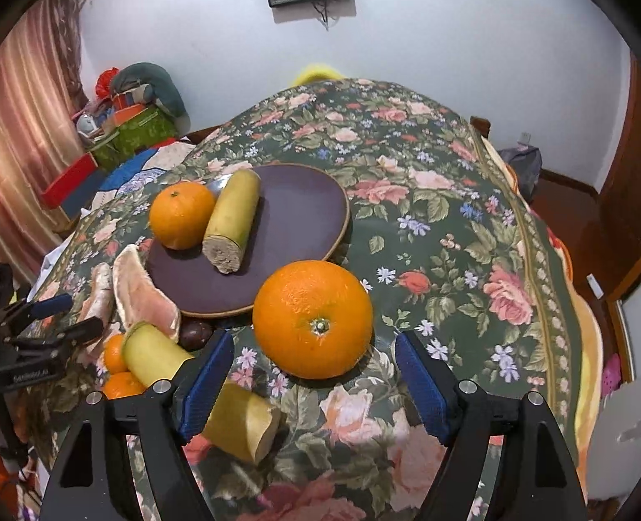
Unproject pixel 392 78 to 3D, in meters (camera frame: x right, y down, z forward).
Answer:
(0.383, -0.956, 1.073)

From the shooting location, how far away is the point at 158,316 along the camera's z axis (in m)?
0.15

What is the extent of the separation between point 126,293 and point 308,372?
16.1 centimetres

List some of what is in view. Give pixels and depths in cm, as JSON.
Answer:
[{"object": "dark round fruit", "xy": [196, 334], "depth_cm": 15.3}, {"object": "large orange", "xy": [314, 319], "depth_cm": 11.5}, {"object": "dark purple plate", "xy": [304, 211], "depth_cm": 22.9}]

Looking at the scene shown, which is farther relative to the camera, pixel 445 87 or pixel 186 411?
pixel 445 87

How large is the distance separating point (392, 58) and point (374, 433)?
1460mm

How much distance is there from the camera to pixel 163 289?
0.18 m

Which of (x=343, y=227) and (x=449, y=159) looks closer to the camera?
(x=343, y=227)

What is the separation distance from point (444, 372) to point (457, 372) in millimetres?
78

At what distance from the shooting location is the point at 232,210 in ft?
0.65

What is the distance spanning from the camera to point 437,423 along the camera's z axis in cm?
6.3

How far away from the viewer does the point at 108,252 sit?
22.9cm

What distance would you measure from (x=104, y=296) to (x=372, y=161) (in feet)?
1.08

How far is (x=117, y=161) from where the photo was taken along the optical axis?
3.758ft

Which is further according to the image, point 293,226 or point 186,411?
point 293,226

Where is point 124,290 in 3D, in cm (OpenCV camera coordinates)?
(-16.1, 2.3, 16.7)

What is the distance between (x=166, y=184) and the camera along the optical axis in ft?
1.04

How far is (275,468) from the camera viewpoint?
101 millimetres
